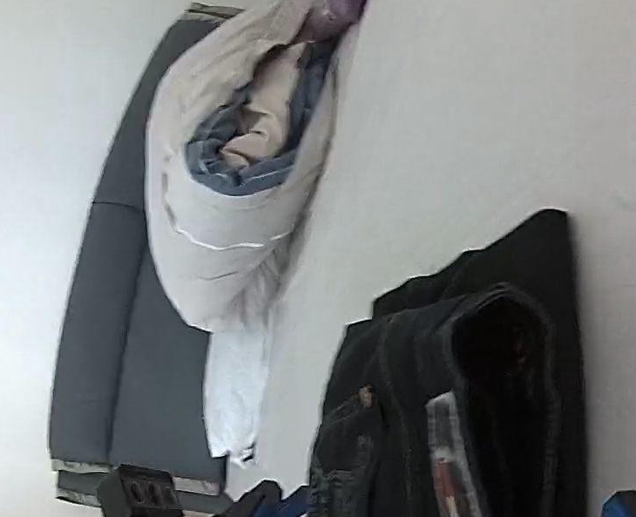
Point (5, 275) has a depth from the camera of 1.87 m.
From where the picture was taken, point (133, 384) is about 1.75 m away.
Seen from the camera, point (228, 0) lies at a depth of 2.58 m.
